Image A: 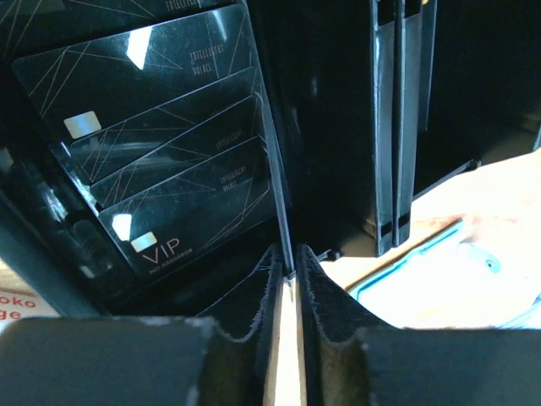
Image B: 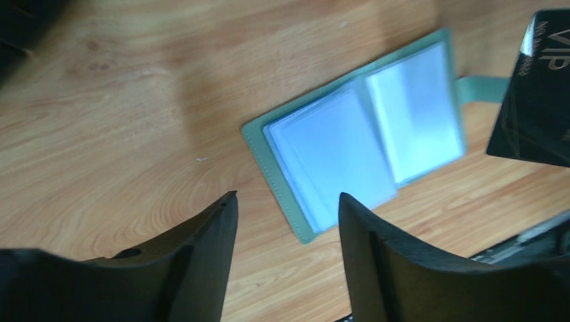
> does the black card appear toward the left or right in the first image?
left
